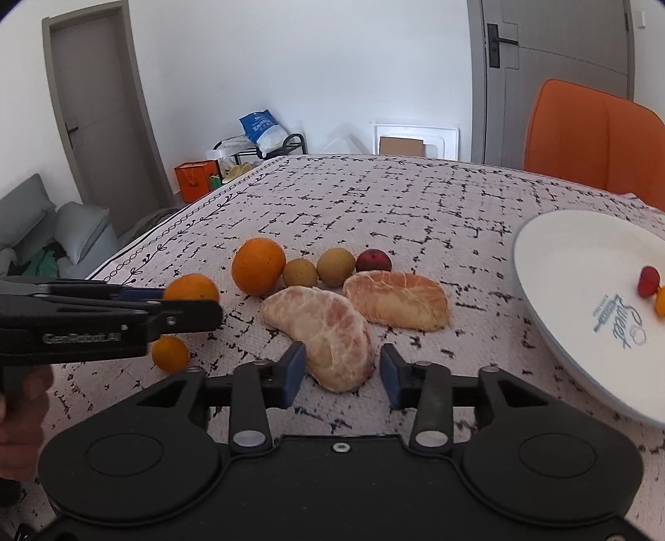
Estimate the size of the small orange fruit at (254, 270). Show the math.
Physical span ≈ 4.2 cm
Edge pixels: (243, 291), (272, 240)
Span in the image = √((272 - 243)² + (291 - 240)²) = 59 px
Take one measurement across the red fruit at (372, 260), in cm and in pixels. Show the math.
Physical span ≈ 2.4 cm
Edge pixels: (356, 260), (390, 260)
Span in the image = 390 - 356 = 34 px
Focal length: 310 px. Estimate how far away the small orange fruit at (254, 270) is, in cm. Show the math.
Depth = focal length × physical span / span in the image = 310 × 4.2 / 59 = 22.1 cm
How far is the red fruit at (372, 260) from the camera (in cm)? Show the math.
Depth = focal length × physical span / span in the image = 310 × 2.4 / 34 = 21.9 cm
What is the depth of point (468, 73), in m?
1.21
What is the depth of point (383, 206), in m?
0.31
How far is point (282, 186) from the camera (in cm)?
40.3
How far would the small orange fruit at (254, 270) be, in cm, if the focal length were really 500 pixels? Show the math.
Depth = focal length × physical span / span in the image = 500 × 4.2 / 59 = 35.6 cm
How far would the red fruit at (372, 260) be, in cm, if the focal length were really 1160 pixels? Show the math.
Depth = focal length × physical span / span in the image = 1160 × 2.4 / 34 = 81.9 cm
